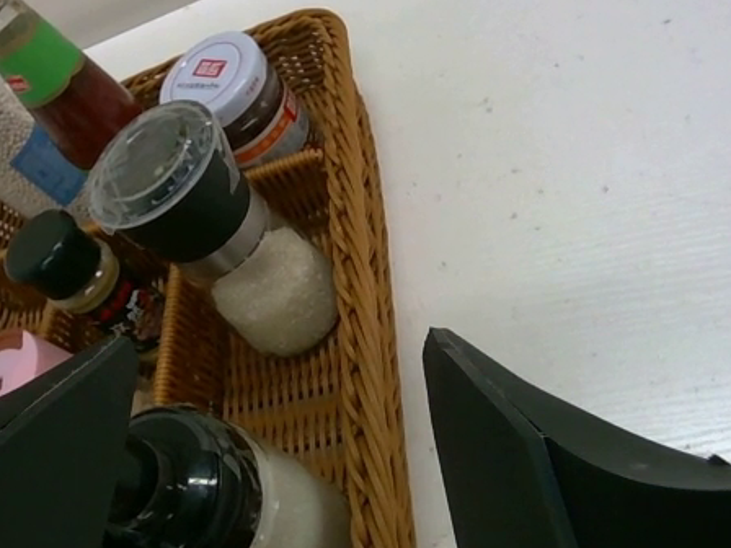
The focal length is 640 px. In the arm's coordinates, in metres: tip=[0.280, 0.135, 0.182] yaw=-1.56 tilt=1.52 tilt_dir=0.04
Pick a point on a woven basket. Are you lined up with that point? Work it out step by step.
Woven basket: at (327, 405)
Going straight down, the gripper lands at: (464, 520)
Offset right in the picture ≈ -0.054 m
Offset up in the picture ≈ 0.059 m
Picture right, in the arm's axes = (cos(yaw), sin(yaw)) = (cos(-1.56), sin(-1.56)) = (0.011, -1.000)
Picture up, in the arm's axes = (-sin(yaw), cos(yaw)) = (1.000, 0.011)
Move = offset right × picture right + offset up × picture up = -0.054 × (0.011, -1.000) + 0.059 × (1.000, 0.011) = (0.058, 0.055) m
Goal = tip + move = (0.280, 0.135) + (0.058, 0.055) = (0.338, 0.190) m
Length of the move = √(0.058² + 0.055²) = 0.080 m
Lined up (within 0.02 m)? 0.080 ≥ 0.02, so no
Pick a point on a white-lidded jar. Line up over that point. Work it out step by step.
White-lidded jar: at (225, 74)
Going straight down, the gripper lands at: (464, 520)
Offset right in the picture ≈ -0.060 m
Offset up in the picture ≈ 0.199 m
Picture right, in the arm's axes = (cos(yaw), sin(yaw)) = (cos(-1.56), sin(-1.56)) = (0.011, -1.000)
Picture up, in the arm's axes = (-sin(yaw), cos(yaw)) = (1.000, 0.011)
Move = offset right × picture right + offset up × picture up = -0.060 × (0.011, -1.000) + 0.199 × (1.000, 0.011) = (0.198, 0.062) m
Goal = tip + move = (0.280, 0.135) + (0.198, 0.062) = (0.478, 0.197) m
Length of the move = √(0.198² + 0.062²) = 0.207 m
Lined up already (within 0.02 m)? 0.207 ≥ 0.02, so no
